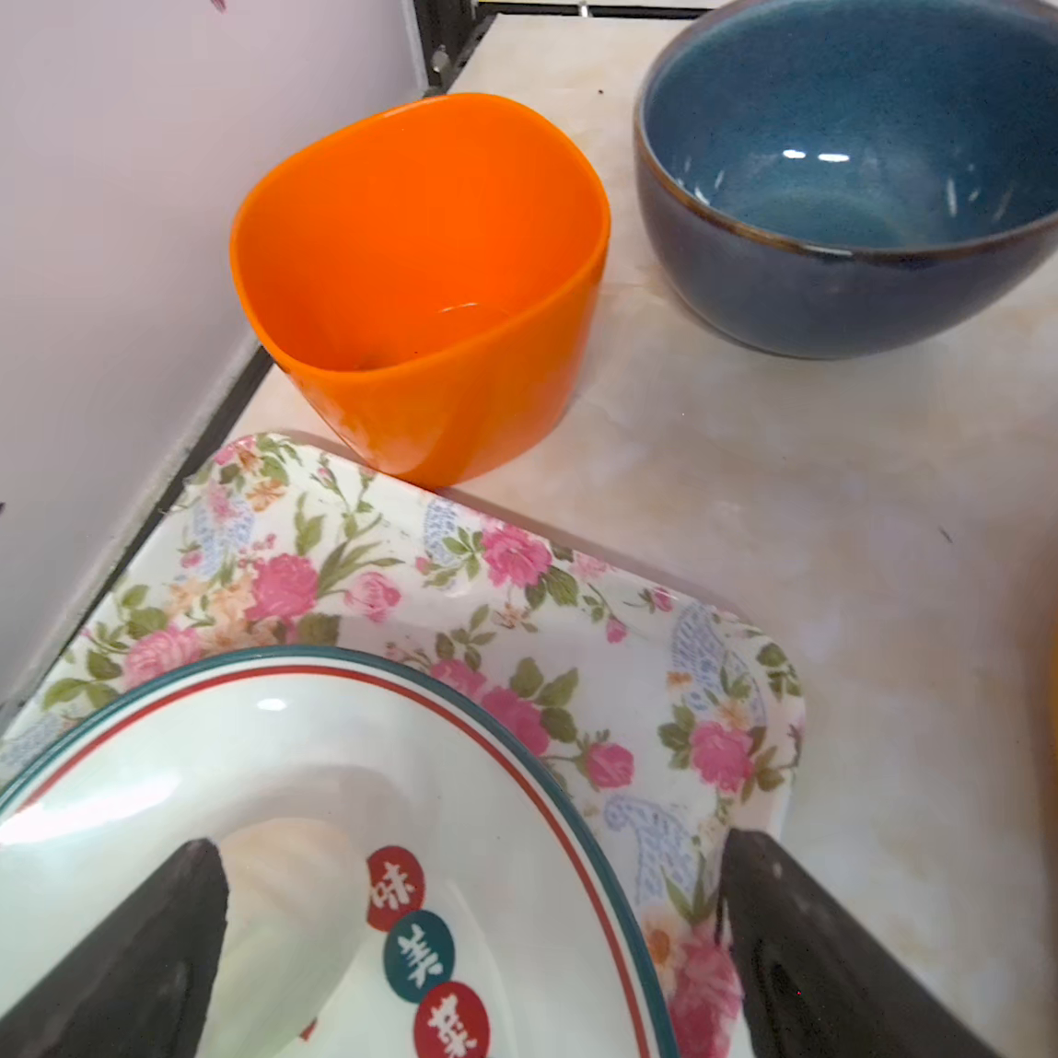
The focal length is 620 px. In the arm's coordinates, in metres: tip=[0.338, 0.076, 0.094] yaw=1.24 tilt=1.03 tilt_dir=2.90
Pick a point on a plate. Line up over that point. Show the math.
Plate: pixel (496, 995)
Where the gripper would land: (506, 899)
Gap right in the picture ≈ -0.003 m
Gap up in the picture ≈ -0.018 m
Picture right, in the arm's axes = (cos(yaw), sin(yaw)) = (cos(1.24), sin(1.24)) = (0.325, 0.946)
Picture up, in the arm's axes = (-sin(yaw), cos(yaw)) = (-0.946, 0.325)
Move = gap right × picture right + gap up × picture up = -0.003 × (0.325, 0.946) + (-0.018) × (-0.946, 0.325) = (0.016, -0.009) m
Target = tip + move = (0.338, 0.076) + (0.016, -0.009) = (0.354, 0.067) m
Length of the move = √(0.016² + (-0.009)²) = 0.018 m
Lined up already (within 0.02 m)? 0.018 < 0.02, so yes
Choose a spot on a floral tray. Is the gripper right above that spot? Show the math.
Floral tray: pixel (644, 692)
Where the gripper would land: (506, 899)
Gap right in the picture ≈ 0.043 m
Gap up in the picture ≈ 0.051 m
Picture right, in the arm's axes = (cos(yaw), sin(yaw)) = (cos(1.24), sin(1.24)) = (0.325, 0.946)
Picture up, in the arm's axes = (-sin(yaw), cos(yaw)) = (-0.946, 0.325)
Move = gap right × picture right + gap up × picture up = 0.043 × (0.325, 0.946) + 0.051 × (-0.946, 0.325) = (-0.034, 0.057) m
Target = tip + move = (0.338, 0.076) + (-0.034, 0.057) = (0.304, 0.133) m
Length of the move = √((-0.034)² + 0.057²) = 0.066 m
Lined up (within 0.02 m)? 0.066 ≥ 0.02, so no
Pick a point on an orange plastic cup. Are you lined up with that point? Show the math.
Orange plastic cup: pixel (416, 243)
Where the gripper would land: (506, 899)
Gap right in the picture ≈ -0.024 m
Gap up in the picture ≈ 0.212 m
Picture right, in the arm's axes = (cos(yaw), sin(yaw)) = (cos(1.24), sin(1.24)) = (0.325, 0.946)
Picture up, in the arm's axes = (-sin(yaw), cos(yaw)) = (-0.946, 0.325)
Move = gap right × picture right + gap up × picture up = -0.024 × (0.325, 0.946) + 0.212 × (-0.946, 0.325) = (-0.208, 0.046) m
Target = tip + move = (0.338, 0.076) + (-0.208, 0.046) = (0.130, 0.122) m
Length of the move = √((-0.208)² + 0.046²) = 0.213 m
Lined up (within 0.02 m)? 0.213 ≥ 0.02, so no
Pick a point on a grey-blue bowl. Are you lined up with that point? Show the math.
Grey-blue bowl: pixel (877, 151)
Where the gripper would land: (506, 899)
Gap right in the picture ≈ 0.155 m
Gap up in the picture ≈ 0.234 m
Picture right, in the arm's axes = (cos(yaw), sin(yaw)) = (cos(1.24), sin(1.24)) = (0.325, 0.946)
Picture up, in the arm's axes = (-sin(yaw), cos(yaw)) = (-0.946, 0.325)
Move = gap right × picture right + gap up × picture up = 0.155 × (0.325, 0.946) + 0.234 × (-0.946, 0.325) = (-0.171, 0.223) m
Target = tip + move = (0.338, 0.076) + (-0.171, 0.223) = (0.167, 0.299) m
Length of the move = √((-0.171)² + 0.223²) = 0.281 m
Lined up (within 0.02 m)? 0.281 ≥ 0.02, so no
